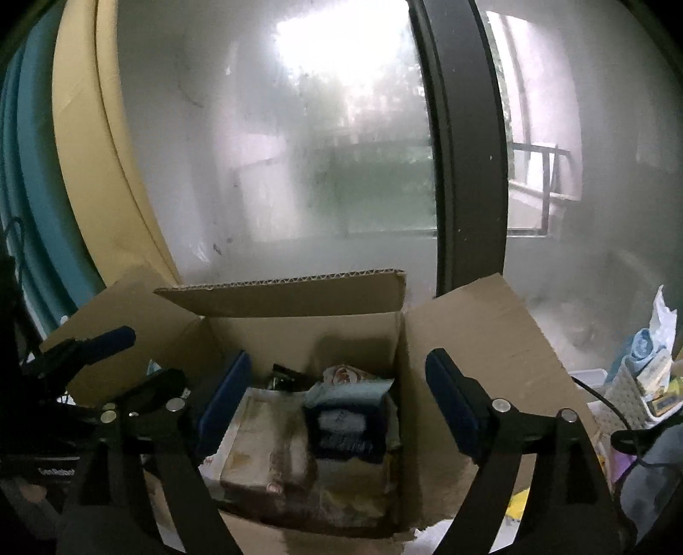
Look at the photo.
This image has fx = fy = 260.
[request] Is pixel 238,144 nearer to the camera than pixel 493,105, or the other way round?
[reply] Pixel 493,105
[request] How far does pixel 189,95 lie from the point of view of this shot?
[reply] 241 mm
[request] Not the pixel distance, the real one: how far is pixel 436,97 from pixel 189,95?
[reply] 302 mm
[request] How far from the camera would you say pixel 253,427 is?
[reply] 211 mm
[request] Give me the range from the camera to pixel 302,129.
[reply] 263 mm
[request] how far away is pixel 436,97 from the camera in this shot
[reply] 190 mm
